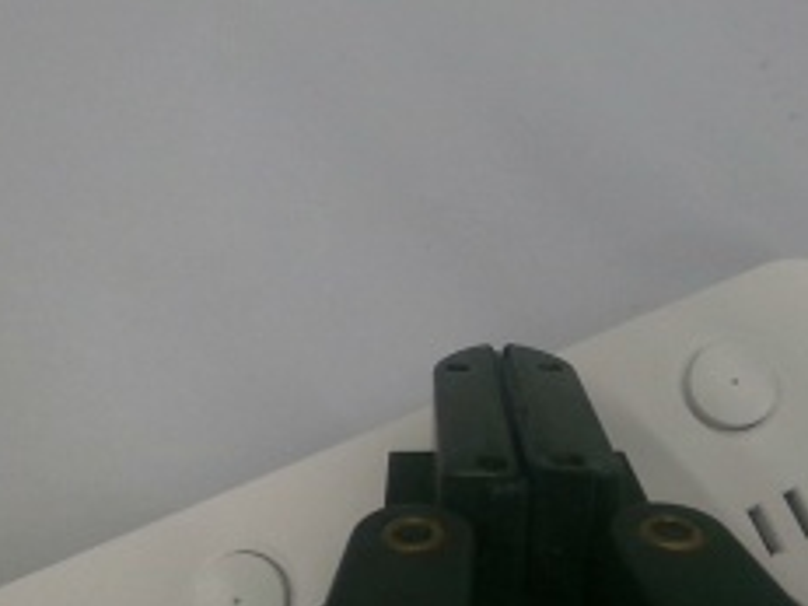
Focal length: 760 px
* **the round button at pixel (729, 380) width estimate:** 1.4 centimetres
